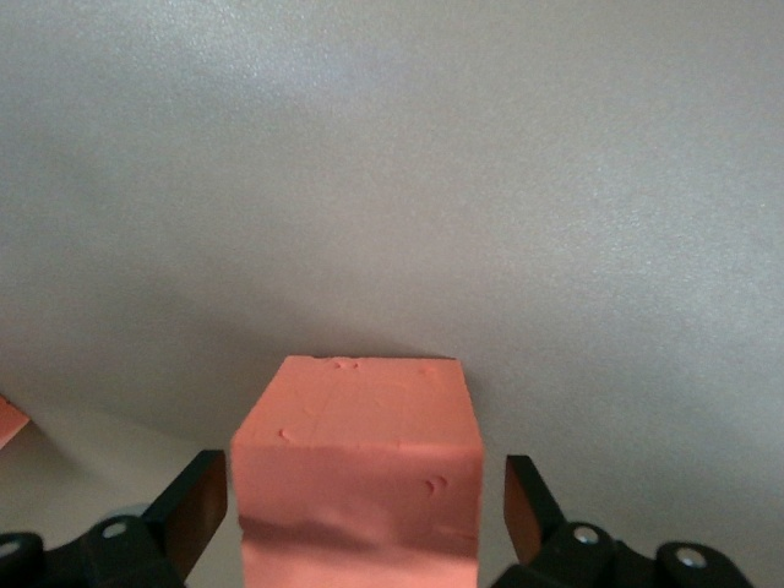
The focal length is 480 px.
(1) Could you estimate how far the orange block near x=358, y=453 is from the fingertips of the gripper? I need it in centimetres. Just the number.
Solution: 5.6
